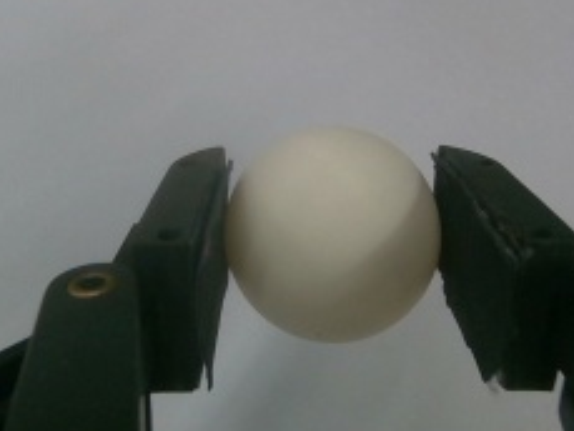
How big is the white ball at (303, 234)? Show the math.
Actual size: about 3.6 cm
Opposite edges: (226, 234), (439, 234)
Apparent size = 439 - 226 = 213 px
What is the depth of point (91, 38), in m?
0.231
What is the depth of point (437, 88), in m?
0.244
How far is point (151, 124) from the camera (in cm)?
21.5
